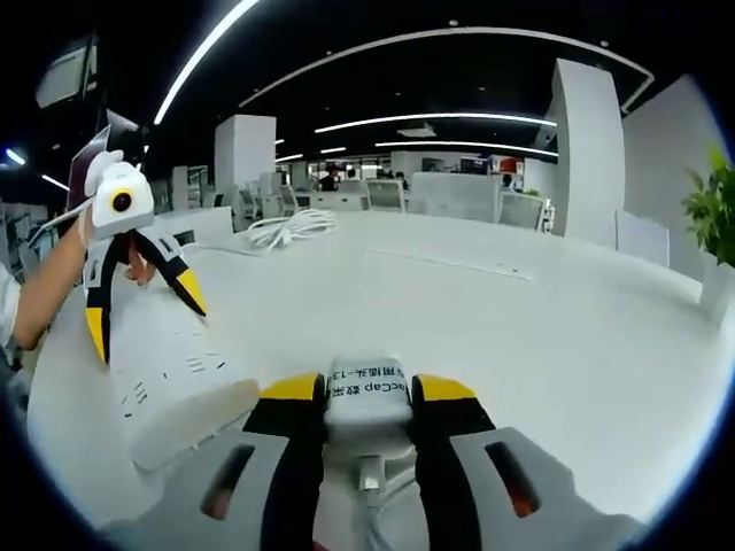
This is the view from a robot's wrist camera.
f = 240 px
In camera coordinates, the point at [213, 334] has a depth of 7.0 in.
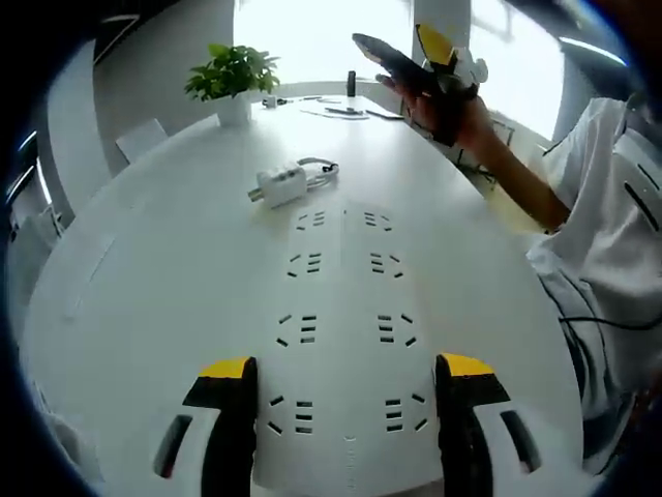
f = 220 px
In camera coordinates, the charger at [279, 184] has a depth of 8.5 in.
